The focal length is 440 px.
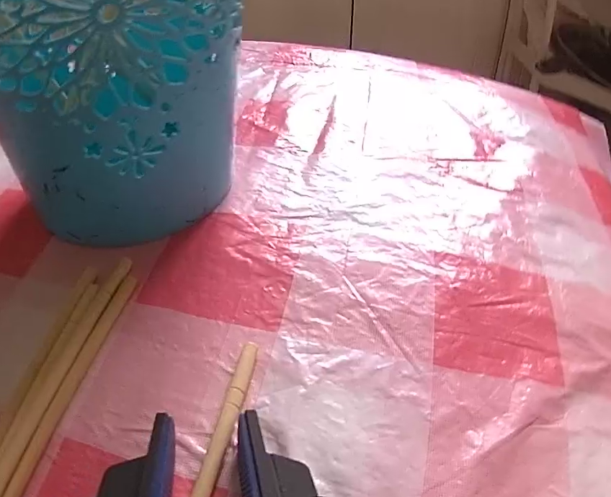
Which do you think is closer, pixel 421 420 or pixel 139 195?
pixel 421 420

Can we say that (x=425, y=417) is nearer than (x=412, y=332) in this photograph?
Yes

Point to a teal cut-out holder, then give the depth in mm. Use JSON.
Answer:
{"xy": [100, 53], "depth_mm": 115}

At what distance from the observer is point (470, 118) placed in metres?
0.277

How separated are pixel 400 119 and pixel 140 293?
190 millimetres

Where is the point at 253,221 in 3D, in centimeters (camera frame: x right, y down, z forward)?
(-2.2, -1.2, 19.1)

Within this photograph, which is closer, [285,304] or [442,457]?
[442,457]

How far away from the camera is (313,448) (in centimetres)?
12.1

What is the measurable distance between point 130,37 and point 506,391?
0.167 meters

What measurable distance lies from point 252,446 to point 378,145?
0.185 metres

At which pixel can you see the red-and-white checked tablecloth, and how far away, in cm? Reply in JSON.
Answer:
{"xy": [459, 240], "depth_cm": 19.2}

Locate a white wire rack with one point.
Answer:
(597, 17)

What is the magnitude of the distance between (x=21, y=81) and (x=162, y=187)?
0.068 meters

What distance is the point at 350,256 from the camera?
0.180 m

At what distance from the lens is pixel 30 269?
0.163 meters

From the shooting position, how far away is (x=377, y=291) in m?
0.168

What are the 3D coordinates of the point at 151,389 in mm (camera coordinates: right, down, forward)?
(-48, 45, 130)

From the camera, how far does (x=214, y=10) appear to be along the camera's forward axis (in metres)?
0.133

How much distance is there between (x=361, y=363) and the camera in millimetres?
144

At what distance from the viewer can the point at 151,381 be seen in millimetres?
132
